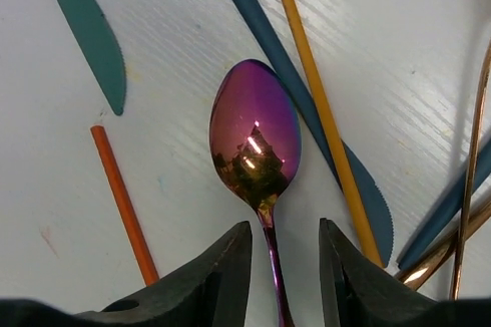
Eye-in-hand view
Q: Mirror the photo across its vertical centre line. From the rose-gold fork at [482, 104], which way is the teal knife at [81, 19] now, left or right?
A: Right
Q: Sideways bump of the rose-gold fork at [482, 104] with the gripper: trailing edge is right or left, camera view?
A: Left
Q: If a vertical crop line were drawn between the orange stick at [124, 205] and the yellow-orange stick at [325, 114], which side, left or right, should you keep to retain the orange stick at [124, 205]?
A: Left
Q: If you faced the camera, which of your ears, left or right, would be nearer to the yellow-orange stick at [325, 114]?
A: Left
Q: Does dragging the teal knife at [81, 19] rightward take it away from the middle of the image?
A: No
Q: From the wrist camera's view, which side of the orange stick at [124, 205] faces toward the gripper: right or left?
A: Right
